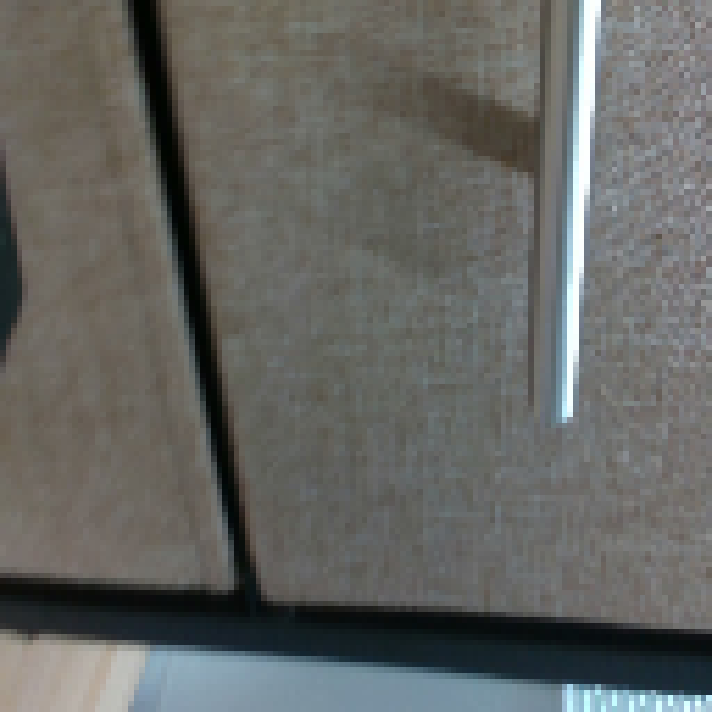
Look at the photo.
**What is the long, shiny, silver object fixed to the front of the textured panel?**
A metal bar handle

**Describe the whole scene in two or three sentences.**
A close, slightly blurry and tilted view shows brownish panels with a woven, fabric-like texture, separated by a dark gap. A shiny silver bar handle is mounted on the right panel and casts a shadow on it. A dark strip runs below the panels, with pale surfaces showing beneath it.

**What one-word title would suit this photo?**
Cabinet

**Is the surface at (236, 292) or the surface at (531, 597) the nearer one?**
the surface at (236, 292)

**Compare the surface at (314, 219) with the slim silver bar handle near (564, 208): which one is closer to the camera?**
the slim silver bar handle near (564, 208)

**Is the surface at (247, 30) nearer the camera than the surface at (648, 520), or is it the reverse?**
the surface at (247, 30)

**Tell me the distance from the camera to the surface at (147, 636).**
27.1 cm

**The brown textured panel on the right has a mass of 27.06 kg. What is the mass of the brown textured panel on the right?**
The panel's mass is 27.06 kg.

